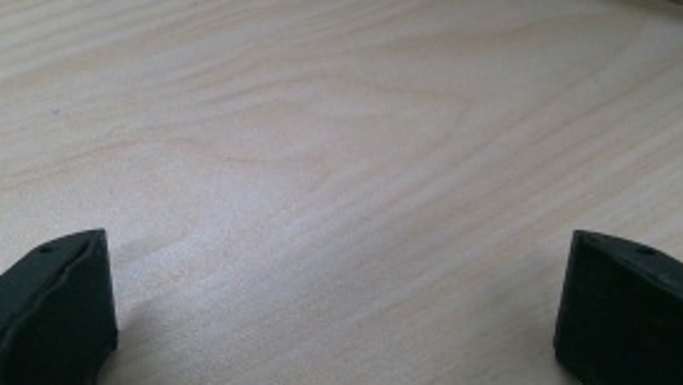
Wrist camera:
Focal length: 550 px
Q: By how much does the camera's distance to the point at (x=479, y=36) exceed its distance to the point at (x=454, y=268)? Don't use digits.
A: Four centimetres.
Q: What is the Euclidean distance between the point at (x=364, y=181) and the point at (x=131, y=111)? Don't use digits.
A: Six centimetres.
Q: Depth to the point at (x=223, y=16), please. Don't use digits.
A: Fifteen centimetres.
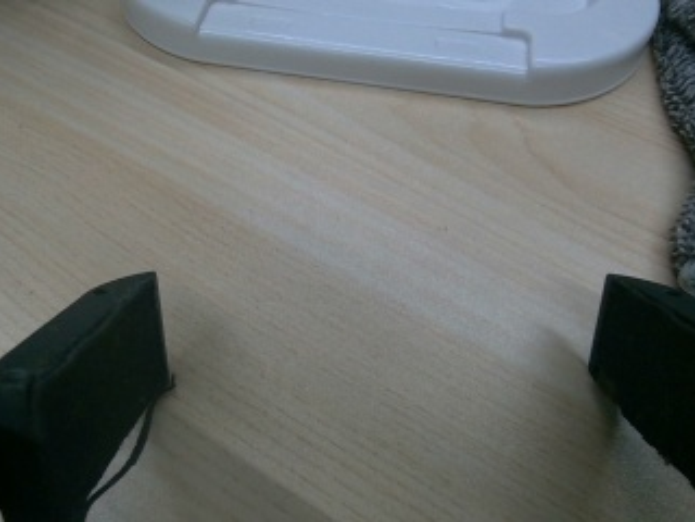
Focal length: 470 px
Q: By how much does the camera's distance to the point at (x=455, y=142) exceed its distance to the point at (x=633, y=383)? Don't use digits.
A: Five centimetres.
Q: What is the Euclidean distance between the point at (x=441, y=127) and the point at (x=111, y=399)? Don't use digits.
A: Eleven centimetres.
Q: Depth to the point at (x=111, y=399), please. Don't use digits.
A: Seven centimetres.
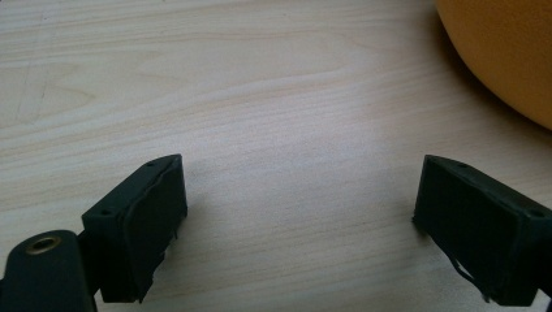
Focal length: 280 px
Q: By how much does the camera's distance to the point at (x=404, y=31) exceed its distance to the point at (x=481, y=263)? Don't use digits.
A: Eight centimetres.
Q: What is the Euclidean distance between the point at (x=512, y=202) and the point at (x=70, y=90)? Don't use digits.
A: Seventeen centimetres.
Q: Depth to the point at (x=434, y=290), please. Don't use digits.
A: Nine centimetres.
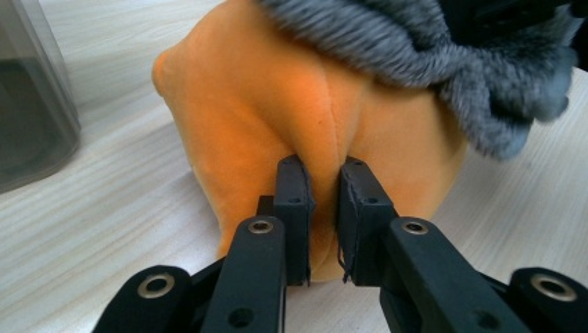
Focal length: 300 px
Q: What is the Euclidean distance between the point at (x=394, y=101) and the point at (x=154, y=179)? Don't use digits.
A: Thirteen centimetres.
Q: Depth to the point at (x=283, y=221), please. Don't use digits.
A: Seven centimetres.
